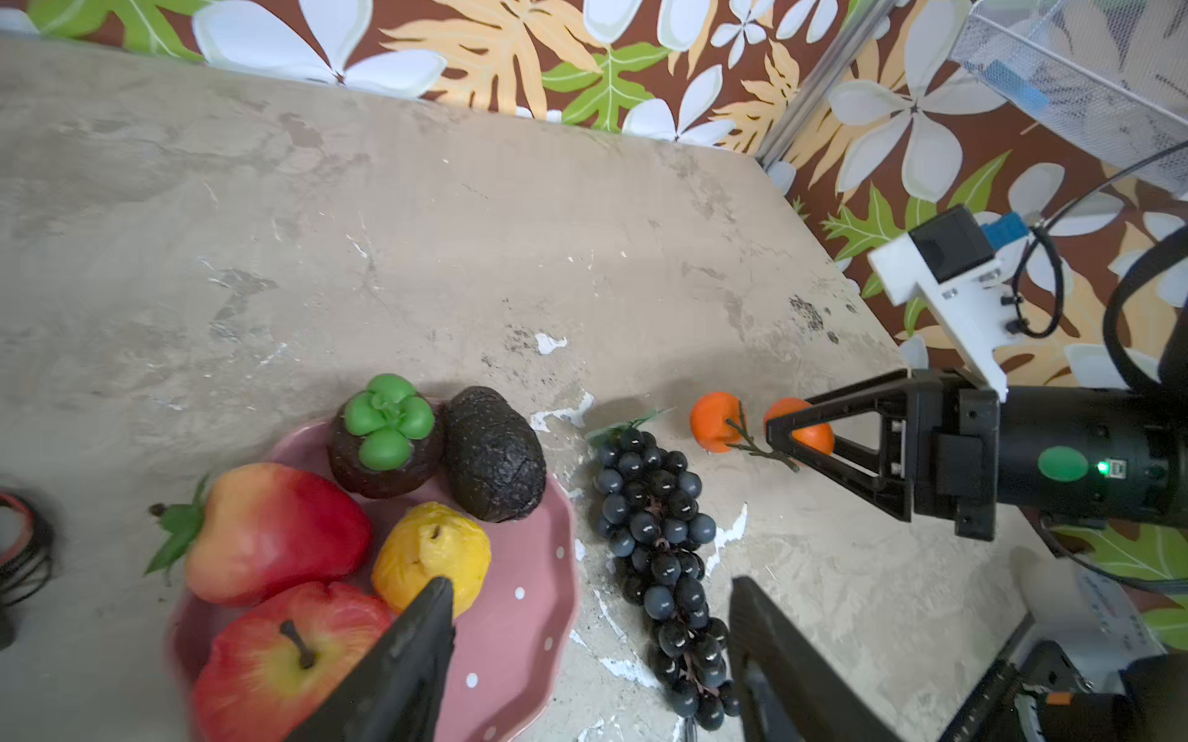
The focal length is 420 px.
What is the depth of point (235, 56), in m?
0.417
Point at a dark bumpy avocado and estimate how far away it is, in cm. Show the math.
Location: (492, 446)
Edges: (446, 463), (539, 443)
Span in the image = √((539 - 446)² + (463 - 443)²) = 95 px
Physical span ≈ 5.3 cm
Distance = focal length · physical span / span in the image = 420 · 5.3 / 95 = 23.4 cm
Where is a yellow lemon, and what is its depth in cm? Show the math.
Location: (439, 545)
Edges: (386, 540), (480, 587)
Span in the image = √((480 - 386)² + (587 - 540)²) = 105 px
Physical span ≈ 5.2 cm
Distance = focal length · physical span / span in the image = 420 · 5.2 / 105 = 20.8 cm
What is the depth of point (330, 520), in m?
0.205
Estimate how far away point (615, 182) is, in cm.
54.8
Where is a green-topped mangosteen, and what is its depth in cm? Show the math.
Location: (385, 431)
Edges: (346, 402), (422, 484)
Span in the image = √((422 - 346)² + (484 - 402)²) = 112 px
Physical span ≈ 5.7 cm
Distance = focal length · physical span / span in the image = 420 · 5.7 / 112 = 21.4 cm
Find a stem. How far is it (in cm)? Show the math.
Location: (291, 635)
Edges: (285, 621), (311, 667)
Span in the image = √((311 - 285)² + (667 - 621)²) = 53 px
Physical span ≈ 2.0 cm
Distance = focal length · physical span / span in the image = 420 · 2.0 / 53 = 15.8 cm
